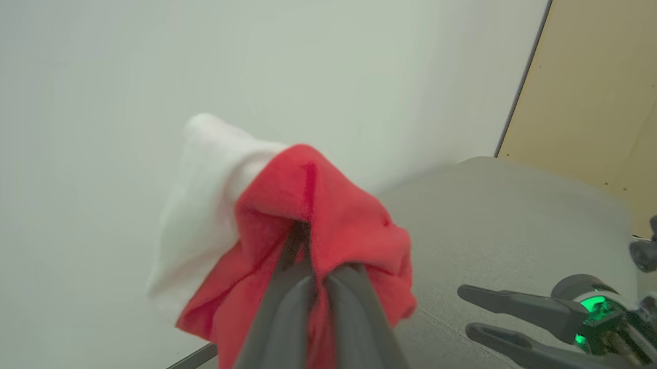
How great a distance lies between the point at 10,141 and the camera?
1.063 feet

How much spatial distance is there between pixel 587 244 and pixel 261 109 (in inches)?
28.42

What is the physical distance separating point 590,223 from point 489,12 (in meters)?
0.754

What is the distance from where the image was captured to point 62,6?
0.313 metres

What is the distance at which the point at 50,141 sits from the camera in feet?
1.154

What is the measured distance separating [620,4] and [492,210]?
43.03 inches

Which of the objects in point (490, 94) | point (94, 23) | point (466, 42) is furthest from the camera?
point (490, 94)

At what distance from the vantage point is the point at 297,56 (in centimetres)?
56.5

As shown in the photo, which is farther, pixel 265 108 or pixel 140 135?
pixel 265 108

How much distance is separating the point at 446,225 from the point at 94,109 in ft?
2.008

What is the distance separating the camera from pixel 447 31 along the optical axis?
3.019ft

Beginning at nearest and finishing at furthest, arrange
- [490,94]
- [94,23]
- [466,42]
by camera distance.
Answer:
[94,23] → [466,42] → [490,94]

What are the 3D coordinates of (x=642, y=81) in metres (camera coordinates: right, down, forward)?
(1.255, -0.411, 1.252)

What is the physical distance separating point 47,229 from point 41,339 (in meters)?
0.168

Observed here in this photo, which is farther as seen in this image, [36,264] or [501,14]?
[501,14]

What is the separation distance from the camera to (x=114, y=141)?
0.402 metres

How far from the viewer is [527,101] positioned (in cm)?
150.1

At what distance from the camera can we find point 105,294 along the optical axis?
469 millimetres

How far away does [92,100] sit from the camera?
0.366 m

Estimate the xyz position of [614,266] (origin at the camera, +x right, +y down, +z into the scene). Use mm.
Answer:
(552, 158, 620)

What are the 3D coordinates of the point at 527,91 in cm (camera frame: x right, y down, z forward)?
(92.5, -43.3, 149.6)

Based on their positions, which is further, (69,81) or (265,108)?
(265,108)

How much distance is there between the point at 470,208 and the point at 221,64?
0.606 metres
